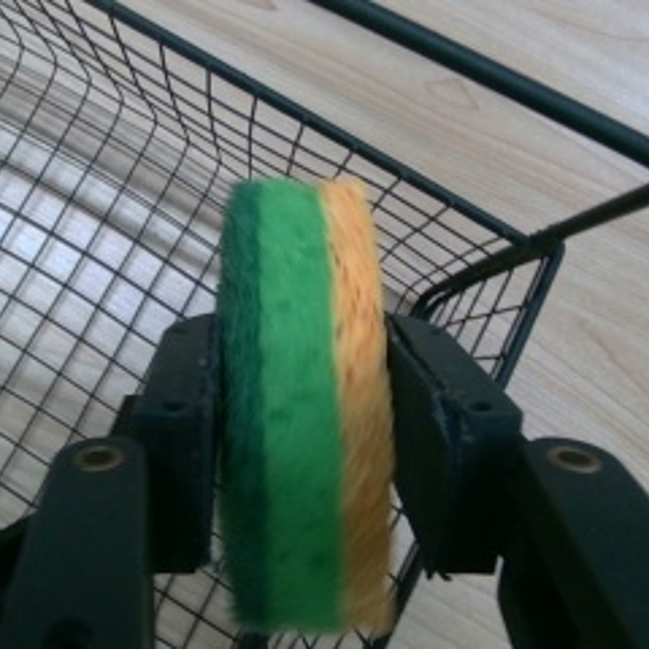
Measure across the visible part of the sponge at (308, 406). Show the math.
Physical span ~ 2.4 cm
Edges: (227, 407), (392, 405)
Span in pixels = sqrt((392 - 227)**2 + (407 - 405)**2) = 165 px
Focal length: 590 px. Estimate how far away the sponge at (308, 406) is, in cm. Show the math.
Distance from the camera = focal length * physical span / span in pixels = 590 * 2.4 / 165 = 8.6 cm
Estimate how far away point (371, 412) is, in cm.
8.4
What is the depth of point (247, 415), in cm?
8.3
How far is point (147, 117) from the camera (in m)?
0.20
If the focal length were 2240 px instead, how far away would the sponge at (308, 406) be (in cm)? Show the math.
Distance from the camera = focal length * physical span / span in pixels = 2240 * 2.4 / 165 = 32.6 cm
